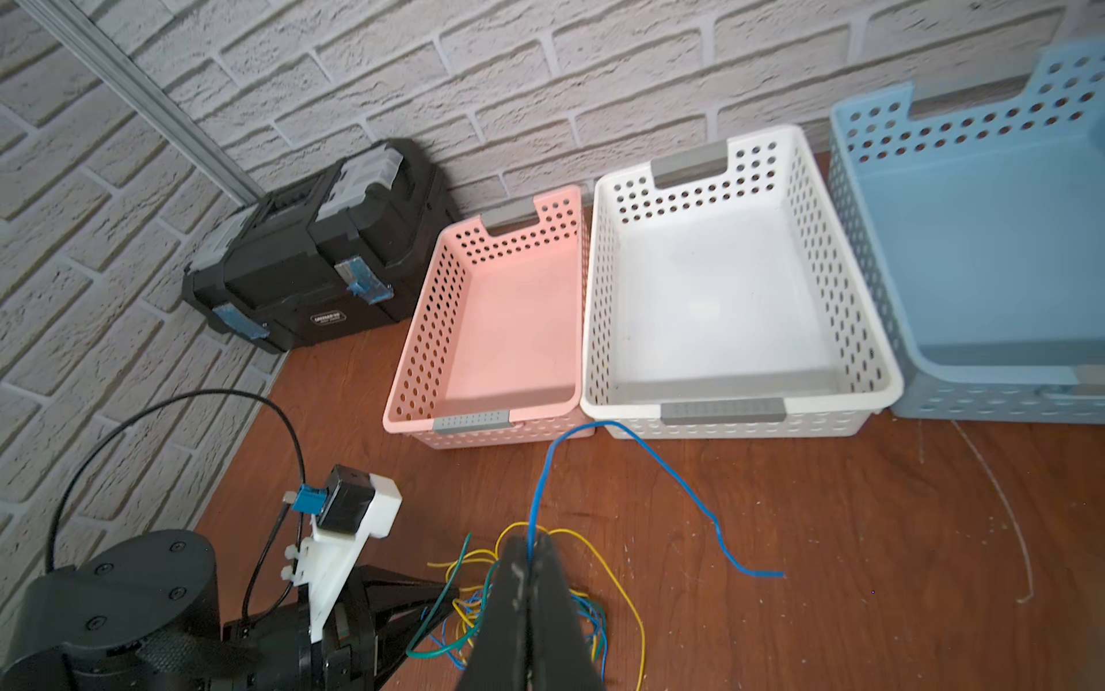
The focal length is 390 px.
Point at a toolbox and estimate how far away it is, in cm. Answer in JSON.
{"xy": [308, 269], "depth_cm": 51.5}
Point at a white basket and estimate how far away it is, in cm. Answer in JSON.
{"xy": [734, 341], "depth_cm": 38.0}
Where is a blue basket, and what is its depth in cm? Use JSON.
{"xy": [968, 195], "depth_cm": 37.3}
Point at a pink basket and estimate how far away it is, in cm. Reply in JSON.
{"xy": [489, 378], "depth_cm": 47.1}
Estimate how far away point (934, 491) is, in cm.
27.2
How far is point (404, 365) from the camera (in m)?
0.429
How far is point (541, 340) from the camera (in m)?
0.472
